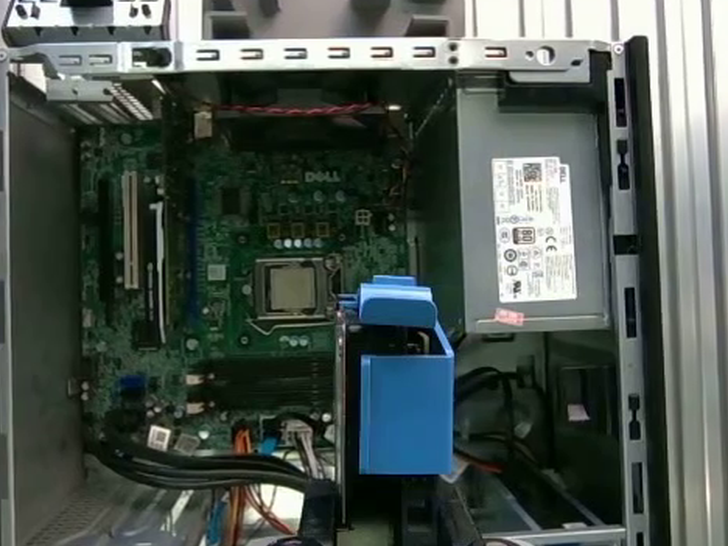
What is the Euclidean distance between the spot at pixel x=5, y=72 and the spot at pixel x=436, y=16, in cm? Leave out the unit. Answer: 28.8
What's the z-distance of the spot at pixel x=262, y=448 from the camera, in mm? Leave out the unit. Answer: 422
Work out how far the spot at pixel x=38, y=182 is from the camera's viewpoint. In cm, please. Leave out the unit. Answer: 39.0
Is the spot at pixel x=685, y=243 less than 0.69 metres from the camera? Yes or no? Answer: yes
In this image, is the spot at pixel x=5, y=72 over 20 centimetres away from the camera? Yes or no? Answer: yes
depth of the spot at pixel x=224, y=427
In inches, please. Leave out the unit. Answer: 17.7
